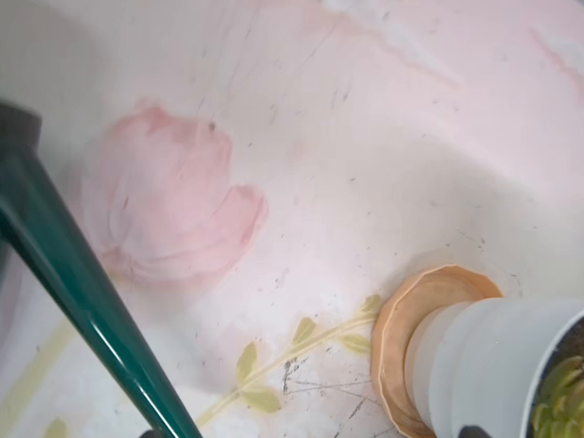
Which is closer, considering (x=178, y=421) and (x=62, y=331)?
(x=178, y=421)

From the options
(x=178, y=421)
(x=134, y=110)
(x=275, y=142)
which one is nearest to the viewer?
(x=178, y=421)

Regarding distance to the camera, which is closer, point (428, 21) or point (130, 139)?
point (130, 139)

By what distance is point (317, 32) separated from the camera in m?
0.278

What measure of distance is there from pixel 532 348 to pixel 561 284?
8.79 inches

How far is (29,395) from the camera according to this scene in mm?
206

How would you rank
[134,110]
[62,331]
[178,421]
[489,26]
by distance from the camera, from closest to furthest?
[178,421] < [62,331] < [134,110] < [489,26]

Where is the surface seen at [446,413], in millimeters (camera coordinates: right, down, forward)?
(94, 110, 201)

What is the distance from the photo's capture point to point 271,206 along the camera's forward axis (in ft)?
0.840

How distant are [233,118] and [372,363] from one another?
0.197 metres

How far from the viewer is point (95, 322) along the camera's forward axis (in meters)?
0.146

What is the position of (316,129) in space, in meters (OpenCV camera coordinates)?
(0.019, -0.062, 0.271)

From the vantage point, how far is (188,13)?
0.826 feet

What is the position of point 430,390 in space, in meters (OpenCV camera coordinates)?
(0.091, 0.105, 0.218)

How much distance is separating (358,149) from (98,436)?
0.252 metres

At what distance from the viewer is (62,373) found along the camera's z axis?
0.695 feet

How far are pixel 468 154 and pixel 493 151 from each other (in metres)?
0.030

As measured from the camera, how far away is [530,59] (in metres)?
0.342

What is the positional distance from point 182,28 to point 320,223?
6.05 inches

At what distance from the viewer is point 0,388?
0.666 feet

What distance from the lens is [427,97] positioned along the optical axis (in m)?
0.302

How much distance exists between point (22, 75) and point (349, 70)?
212 millimetres
